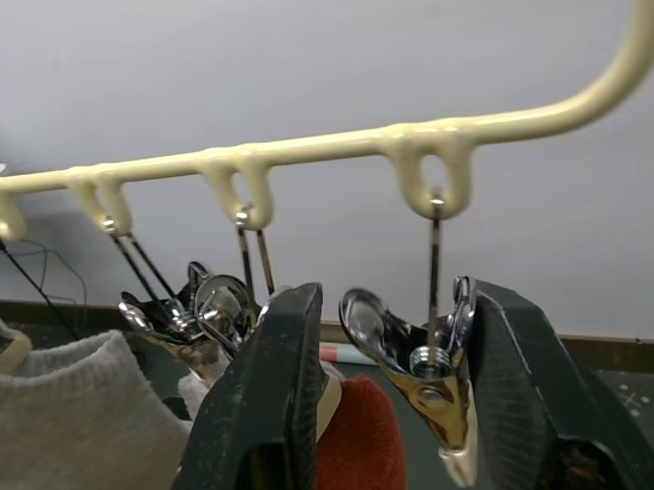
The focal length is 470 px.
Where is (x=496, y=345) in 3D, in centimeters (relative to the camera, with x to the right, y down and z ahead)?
(2.9, 1.7, 8.0)

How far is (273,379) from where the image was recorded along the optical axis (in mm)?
68

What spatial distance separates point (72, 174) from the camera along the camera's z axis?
15.7 cm

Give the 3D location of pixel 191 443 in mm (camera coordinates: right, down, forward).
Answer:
(-18, 27, 64)

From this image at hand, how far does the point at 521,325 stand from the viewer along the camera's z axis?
0.075m

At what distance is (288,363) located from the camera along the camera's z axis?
0.232ft

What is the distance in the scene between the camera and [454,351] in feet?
0.325

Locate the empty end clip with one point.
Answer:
(426, 373)

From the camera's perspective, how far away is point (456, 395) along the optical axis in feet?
0.334

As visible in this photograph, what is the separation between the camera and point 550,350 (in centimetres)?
7.0

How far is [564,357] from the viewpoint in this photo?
69mm
